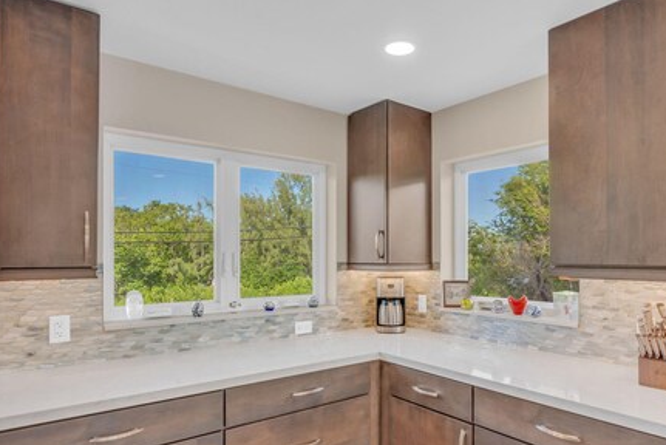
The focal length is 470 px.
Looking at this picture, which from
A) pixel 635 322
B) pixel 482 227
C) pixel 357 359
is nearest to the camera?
pixel 635 322

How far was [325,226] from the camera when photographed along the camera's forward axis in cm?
314

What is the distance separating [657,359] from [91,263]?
216 centimetres

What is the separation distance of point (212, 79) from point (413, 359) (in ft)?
5.87

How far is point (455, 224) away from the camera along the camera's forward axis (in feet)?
9.67

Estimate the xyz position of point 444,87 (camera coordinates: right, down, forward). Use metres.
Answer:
(0.63, -0.75, 2.60)

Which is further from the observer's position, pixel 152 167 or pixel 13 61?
pixel 152 167

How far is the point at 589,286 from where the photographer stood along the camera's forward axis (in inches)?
81.6

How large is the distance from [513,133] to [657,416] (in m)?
1.60

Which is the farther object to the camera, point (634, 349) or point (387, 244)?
point (387, 244)

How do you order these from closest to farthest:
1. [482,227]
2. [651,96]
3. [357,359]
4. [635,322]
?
[651,96]
[635,322]
[357,359]
[482,227]

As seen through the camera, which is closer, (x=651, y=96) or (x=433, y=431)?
(x=651, y=96)

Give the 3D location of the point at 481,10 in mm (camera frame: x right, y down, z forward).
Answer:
(570, -805, 1785)

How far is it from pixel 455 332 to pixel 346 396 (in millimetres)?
867

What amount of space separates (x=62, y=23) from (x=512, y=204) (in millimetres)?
2247

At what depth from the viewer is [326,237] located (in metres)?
3.13

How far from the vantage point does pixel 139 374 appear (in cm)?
199

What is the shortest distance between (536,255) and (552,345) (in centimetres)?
50

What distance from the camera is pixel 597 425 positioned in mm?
1432

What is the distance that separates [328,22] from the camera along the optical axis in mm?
1941

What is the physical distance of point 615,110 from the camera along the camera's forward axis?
171 centimetres

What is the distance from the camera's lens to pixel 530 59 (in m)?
2.19

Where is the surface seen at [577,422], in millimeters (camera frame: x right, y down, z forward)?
(835, 685, 1488)
